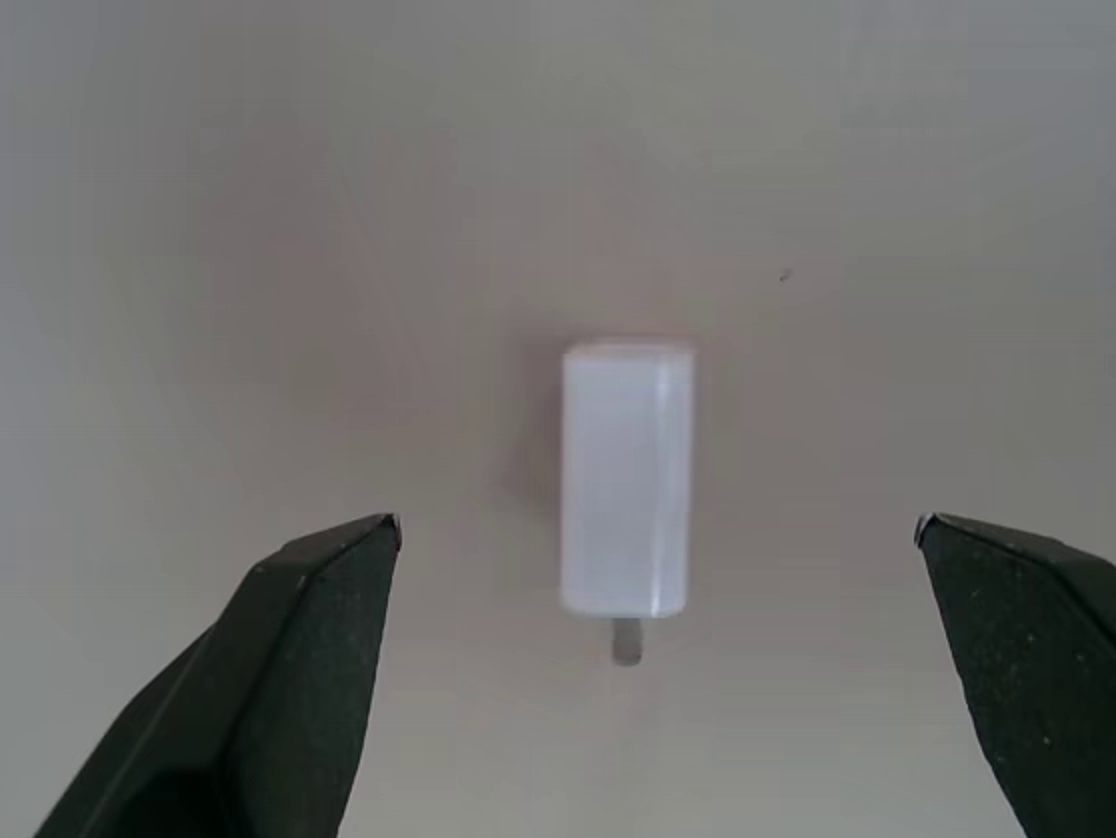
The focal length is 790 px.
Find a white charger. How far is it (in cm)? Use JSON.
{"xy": [627, 389], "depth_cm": 13.2}
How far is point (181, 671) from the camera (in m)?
0.07
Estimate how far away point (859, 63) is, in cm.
14.3
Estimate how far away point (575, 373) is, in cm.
13.2
